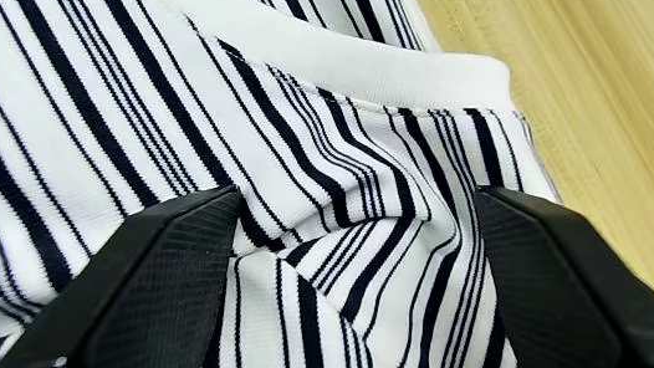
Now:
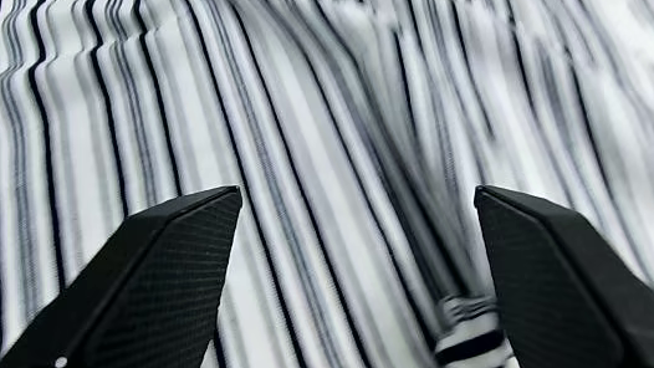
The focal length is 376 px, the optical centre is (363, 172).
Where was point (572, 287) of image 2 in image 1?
on the gripper
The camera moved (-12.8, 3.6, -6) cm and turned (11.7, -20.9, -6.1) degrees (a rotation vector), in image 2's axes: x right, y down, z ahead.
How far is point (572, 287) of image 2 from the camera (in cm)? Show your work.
In image 1: it moves with the camera, so can't triangulate
Estimated depth ≈ 5.8 cm
